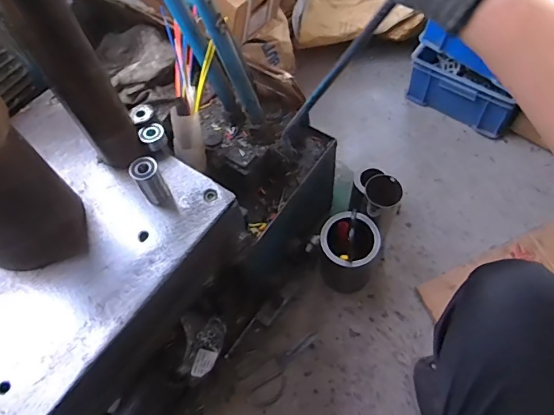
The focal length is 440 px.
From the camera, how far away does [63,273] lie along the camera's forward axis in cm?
58.6

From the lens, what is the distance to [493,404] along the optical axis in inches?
17.56

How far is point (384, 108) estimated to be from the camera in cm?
125.3

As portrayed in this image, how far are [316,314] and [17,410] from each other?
59.8cm

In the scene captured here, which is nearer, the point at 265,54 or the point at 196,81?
the point at 196,81

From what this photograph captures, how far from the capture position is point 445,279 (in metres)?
0.98

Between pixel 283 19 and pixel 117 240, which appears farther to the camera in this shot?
pixel 283 19

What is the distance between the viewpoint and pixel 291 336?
3.107ft

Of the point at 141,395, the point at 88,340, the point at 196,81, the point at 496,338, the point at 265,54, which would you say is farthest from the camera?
the point at 265,54

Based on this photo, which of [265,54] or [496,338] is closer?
[496,338]

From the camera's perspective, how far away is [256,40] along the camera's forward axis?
112.8cm

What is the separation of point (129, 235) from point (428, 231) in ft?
2.37

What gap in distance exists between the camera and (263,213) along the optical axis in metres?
0.81

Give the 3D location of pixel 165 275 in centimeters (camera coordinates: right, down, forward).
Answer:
(-14.2, 8.8, 57.6)

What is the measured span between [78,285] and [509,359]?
51.4cm

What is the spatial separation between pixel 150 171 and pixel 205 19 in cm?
21.1

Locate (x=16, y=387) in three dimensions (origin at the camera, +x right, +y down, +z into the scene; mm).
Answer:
(-295, 205, 524)

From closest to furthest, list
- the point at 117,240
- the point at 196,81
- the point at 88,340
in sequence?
the point at 88,340 < the point at 117,240 < the point at 196,81

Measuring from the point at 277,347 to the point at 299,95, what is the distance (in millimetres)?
529

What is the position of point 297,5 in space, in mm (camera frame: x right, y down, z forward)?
(61, -598, 1301)

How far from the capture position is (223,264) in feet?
2.28

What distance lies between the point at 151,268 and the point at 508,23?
1.560 ft

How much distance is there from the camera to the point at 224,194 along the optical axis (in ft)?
2.05
